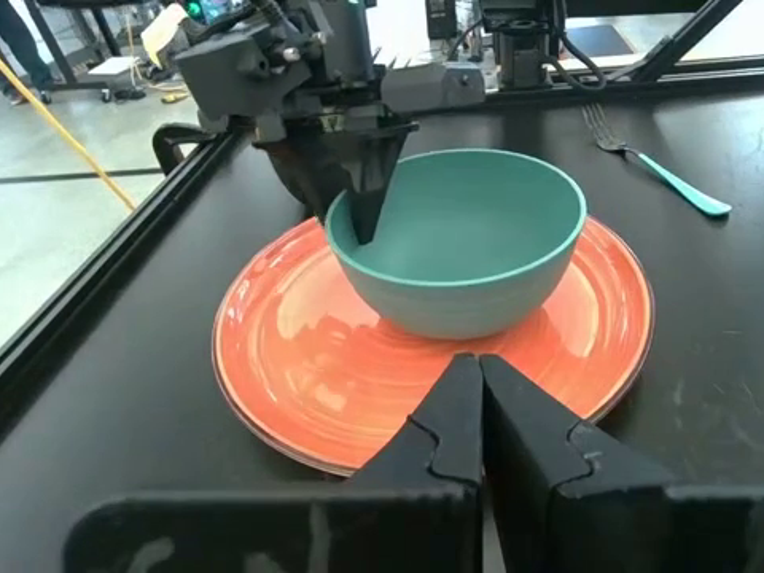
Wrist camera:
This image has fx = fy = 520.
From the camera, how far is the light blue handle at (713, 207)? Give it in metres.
approx. 0.403 metres
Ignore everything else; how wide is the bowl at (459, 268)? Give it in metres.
approx. 0.138 metres
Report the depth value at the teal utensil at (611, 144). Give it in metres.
approx. 0.509 metres
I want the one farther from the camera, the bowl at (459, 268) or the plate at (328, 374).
the bowl
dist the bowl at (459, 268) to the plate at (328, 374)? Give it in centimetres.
approx. 11.1 centimetres
